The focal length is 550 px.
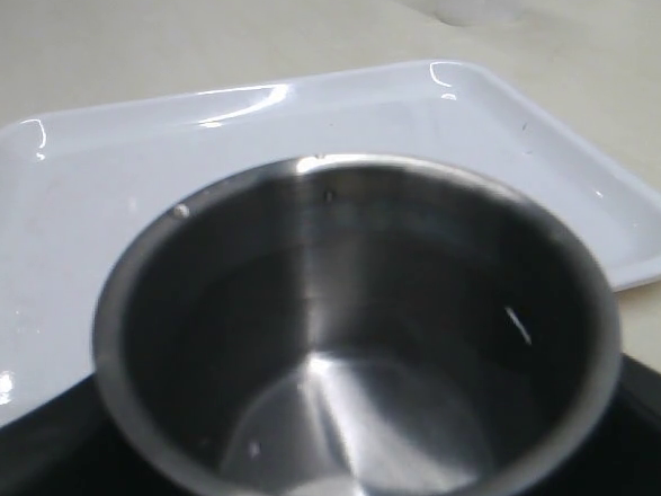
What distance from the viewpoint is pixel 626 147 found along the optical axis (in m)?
0.27

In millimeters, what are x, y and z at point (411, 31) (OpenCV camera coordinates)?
(61, -162, 410)

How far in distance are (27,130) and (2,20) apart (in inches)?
9.56

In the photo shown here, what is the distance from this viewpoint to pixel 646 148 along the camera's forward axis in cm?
26.9

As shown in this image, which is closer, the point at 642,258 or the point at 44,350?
the point at 44,350

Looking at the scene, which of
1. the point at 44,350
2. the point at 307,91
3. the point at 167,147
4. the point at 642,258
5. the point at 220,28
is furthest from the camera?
the point at 220,28

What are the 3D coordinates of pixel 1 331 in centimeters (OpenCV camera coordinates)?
(-10.9, 2.8, 18.8)

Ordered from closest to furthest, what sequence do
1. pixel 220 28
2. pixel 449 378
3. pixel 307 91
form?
1. pixel 449 378
2. pixel 307 91
3. pixel 220 28

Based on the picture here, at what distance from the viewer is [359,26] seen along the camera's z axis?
420 mm

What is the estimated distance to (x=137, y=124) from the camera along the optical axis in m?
0.29

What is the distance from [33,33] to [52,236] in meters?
0.28

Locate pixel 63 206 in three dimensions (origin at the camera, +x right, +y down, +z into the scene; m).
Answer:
(-0.115, -0.018, 0.242)

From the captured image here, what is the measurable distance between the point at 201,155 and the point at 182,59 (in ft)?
0.45

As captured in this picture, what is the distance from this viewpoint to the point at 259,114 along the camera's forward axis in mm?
301

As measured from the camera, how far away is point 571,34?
1.300 feet

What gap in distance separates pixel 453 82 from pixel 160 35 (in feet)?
0.75

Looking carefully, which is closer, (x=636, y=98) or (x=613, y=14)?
(x=636, y=98)

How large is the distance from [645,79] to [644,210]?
15.8 centimetres

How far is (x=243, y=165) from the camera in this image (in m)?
0.26

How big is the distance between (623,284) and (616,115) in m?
0.15

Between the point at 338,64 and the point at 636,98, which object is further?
the point at 338,64

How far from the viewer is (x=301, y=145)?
0.28 metres

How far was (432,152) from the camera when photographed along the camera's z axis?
0.879 ft
